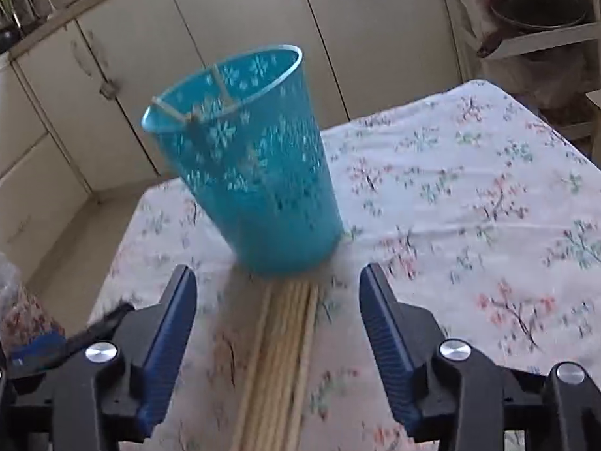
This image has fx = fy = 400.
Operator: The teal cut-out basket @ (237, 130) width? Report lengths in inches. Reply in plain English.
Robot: From the image, the width of the teal cut-out basket @ (237, 130) is estimated at 4.1 inches.
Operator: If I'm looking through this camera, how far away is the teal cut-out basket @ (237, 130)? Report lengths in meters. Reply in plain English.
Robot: The z-distance from the camera to the teal cut-out basket @ (237, 130) is 0.246 meters.
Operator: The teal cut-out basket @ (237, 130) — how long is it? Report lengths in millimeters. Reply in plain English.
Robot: Taking its longest dimension, the teal cut-out basket @ (237, 130) measures about 187 millimeters.
